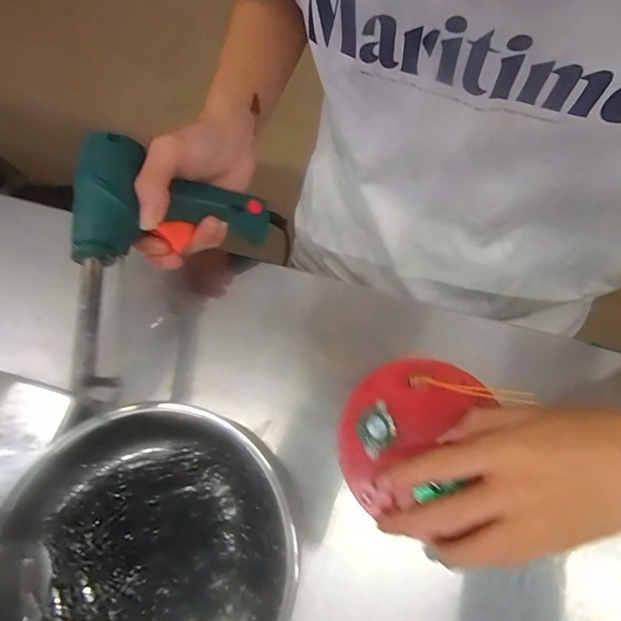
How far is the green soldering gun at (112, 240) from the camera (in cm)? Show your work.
Edge pixels: (110, 133), (110, 389)
Physical size ≈ 18.2 cm
Apparent size = 389 − 133 = 256 px
Focal length ≈ 440 px
Depth = focal length × physical size ÷ apparent size = 440 × 18.2 ÷ 256 = 31.3 cm
